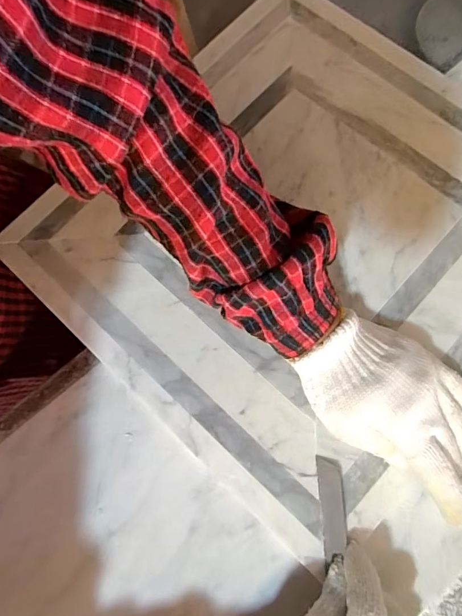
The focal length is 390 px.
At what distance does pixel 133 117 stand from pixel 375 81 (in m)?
0.285

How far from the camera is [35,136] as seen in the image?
7.22 inches

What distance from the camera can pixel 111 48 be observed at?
0.598 feet

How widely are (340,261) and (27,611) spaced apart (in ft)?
1.178

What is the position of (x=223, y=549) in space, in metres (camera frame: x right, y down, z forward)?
(-0.005, 0.182, 0.286)

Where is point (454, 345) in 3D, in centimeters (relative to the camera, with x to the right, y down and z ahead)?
(17.8, 3.0, 28.9)

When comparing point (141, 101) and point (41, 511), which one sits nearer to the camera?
point (141, 101)

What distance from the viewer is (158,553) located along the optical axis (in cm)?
29.4

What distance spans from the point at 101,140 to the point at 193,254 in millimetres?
71

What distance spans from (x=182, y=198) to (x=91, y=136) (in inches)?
1.92

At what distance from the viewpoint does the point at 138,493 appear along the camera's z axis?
0.310m

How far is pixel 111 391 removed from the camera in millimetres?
336

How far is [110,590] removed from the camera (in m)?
0.291

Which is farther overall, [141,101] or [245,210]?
[245,210]

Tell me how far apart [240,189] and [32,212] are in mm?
246

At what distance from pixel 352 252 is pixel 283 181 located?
0.299 ft

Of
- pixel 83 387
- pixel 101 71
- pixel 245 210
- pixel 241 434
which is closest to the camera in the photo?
pixel 101 71

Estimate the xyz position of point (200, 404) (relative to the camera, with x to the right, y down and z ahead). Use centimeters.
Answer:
(-2.2, 7.7, 31.1)

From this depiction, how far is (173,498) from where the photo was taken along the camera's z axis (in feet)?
1.000

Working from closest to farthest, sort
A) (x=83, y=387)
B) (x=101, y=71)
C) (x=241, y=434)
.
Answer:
(x=101, y=71)
(x=241, y=434)
(x=83, y=387)

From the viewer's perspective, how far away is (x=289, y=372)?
1.002ft

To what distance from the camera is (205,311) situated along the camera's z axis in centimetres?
33.2

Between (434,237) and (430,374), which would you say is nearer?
(430,374)
